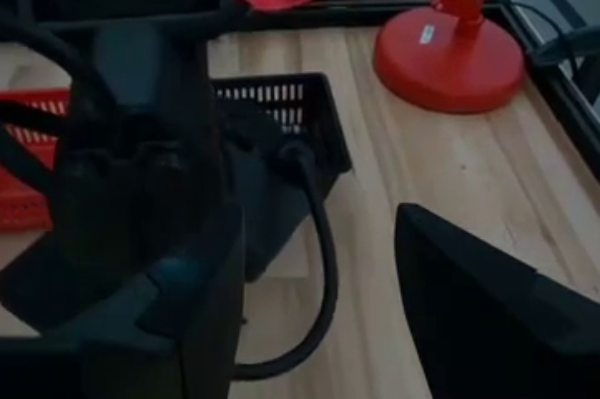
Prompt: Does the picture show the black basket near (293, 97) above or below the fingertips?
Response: above

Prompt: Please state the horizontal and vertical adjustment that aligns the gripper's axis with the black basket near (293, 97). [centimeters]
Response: right 0.7; down 8.0

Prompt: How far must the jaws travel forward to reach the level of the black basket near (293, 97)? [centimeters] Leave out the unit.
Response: 36.0

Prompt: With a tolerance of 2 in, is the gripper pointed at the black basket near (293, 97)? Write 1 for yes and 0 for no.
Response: 0

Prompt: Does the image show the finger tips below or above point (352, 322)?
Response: above

